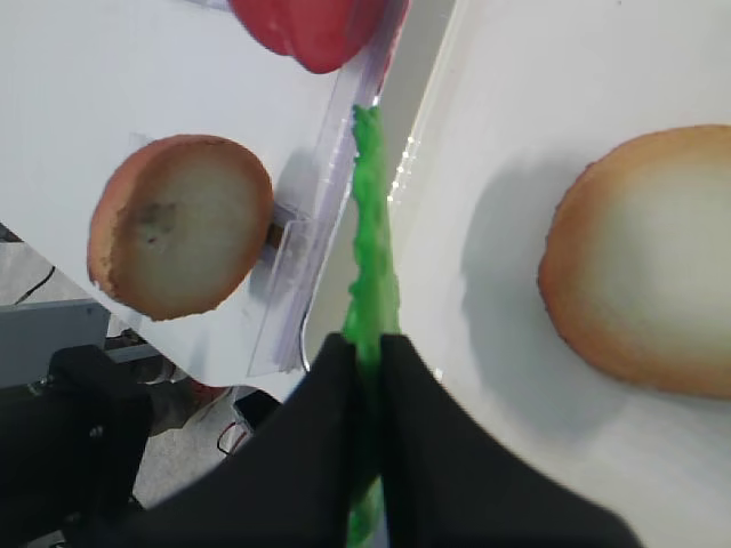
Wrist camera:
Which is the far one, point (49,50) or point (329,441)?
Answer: point (49,50)
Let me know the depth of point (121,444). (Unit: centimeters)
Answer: 38.7 cm
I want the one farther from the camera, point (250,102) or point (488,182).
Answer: point (250,102)
